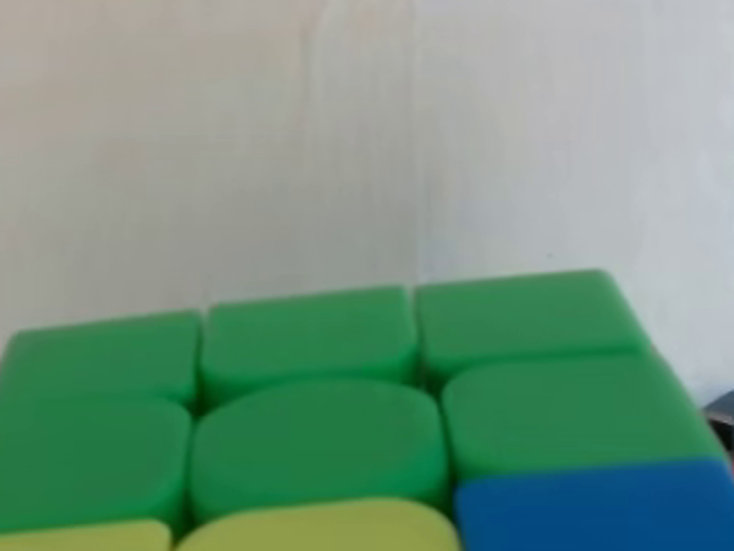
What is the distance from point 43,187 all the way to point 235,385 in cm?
25.6

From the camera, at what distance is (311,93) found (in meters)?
0.410

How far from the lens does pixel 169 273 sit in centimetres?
38.5

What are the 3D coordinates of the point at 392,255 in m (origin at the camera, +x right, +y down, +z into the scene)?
(0.008, -0.007, 0.442)

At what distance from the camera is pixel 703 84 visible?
53.6 cm

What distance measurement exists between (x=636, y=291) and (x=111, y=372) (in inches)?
16.96

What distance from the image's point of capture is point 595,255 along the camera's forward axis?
0.510 m

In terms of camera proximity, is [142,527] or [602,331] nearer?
[142,527]

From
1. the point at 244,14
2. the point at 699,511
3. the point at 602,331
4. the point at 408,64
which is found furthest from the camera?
the point at 408,64

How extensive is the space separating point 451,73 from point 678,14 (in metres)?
0.118

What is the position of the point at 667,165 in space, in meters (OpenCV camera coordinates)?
(0.113, -0.042, 0.529)

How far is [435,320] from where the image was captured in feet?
0.384

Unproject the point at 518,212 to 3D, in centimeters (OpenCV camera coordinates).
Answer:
(5.2, -2.2, 47.8)

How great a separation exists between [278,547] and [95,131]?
29.0cm

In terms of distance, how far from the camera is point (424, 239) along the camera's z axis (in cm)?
45.0

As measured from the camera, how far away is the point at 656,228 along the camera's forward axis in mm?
530

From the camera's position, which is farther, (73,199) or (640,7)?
(640,7)

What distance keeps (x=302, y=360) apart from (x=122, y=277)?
0.882 feet

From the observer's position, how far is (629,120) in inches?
20.07

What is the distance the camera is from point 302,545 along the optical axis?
8.6 centimetres

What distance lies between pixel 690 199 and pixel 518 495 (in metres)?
0.470

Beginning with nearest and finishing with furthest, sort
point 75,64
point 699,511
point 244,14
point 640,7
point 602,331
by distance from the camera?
point 699,511 → point 602,331 → point 75,64 → point 244,14 → point 640,7

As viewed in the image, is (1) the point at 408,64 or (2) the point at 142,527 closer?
(2) the point at 142,527
